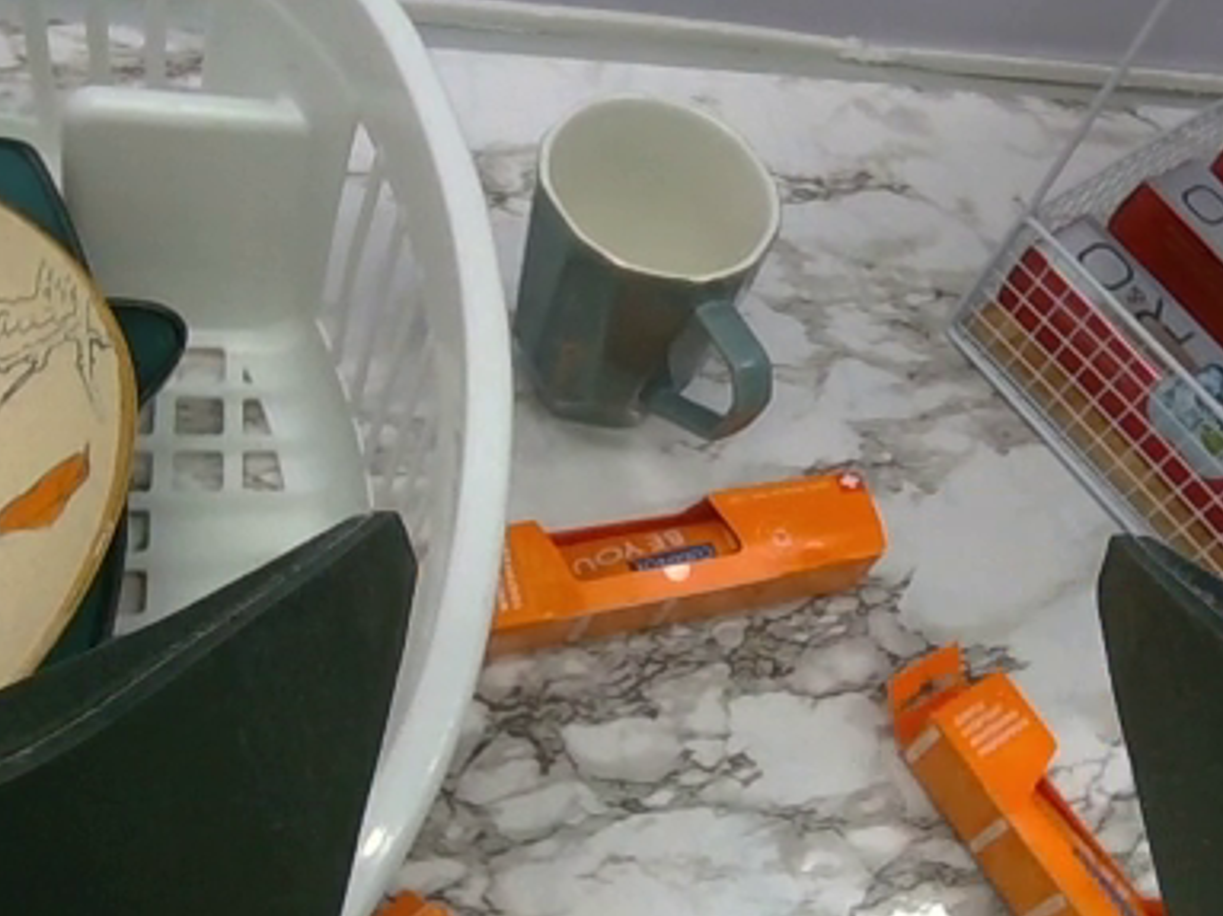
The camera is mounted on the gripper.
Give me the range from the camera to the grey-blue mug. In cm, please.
Looks like 44.0 centimetres.
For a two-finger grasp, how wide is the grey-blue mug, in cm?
Just about 7.6 centimetres.
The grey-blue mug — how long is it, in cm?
11.9 centimetres, roughly.
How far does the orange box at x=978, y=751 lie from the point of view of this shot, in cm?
42.6 centimetres, roughly.
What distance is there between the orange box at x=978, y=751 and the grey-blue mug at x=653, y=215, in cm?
Somewhere around 21.7 centimetres.
